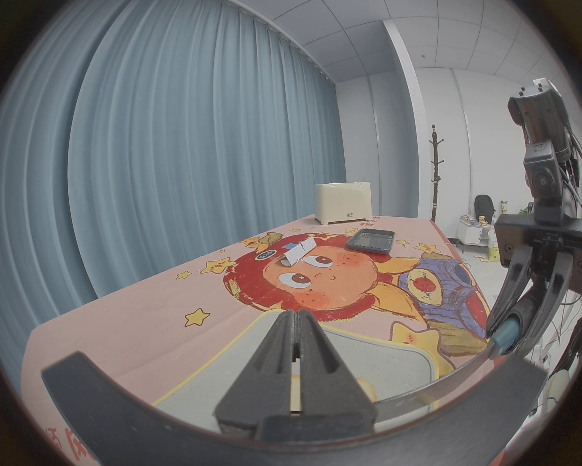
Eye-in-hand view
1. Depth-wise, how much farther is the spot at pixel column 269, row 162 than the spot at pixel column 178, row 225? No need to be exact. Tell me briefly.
Roughly 495 mm farther from the camera.
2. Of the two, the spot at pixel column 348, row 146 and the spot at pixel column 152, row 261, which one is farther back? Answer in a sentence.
The farther one is the spot at pixel column 348, row 146.
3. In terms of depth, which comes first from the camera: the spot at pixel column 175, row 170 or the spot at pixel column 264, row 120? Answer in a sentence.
The spot at pixel column 175, row 170 is closest.
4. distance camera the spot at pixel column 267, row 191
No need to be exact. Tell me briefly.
Looks like 1243 mm.
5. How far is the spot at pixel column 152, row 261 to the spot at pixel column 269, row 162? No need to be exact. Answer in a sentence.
My estimate is 1072 mm.
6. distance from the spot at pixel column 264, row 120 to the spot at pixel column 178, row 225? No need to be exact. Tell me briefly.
Around 1022 mm.
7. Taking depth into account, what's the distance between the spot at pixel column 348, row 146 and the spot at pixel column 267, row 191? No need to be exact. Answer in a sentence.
It comes to 2100 mm.
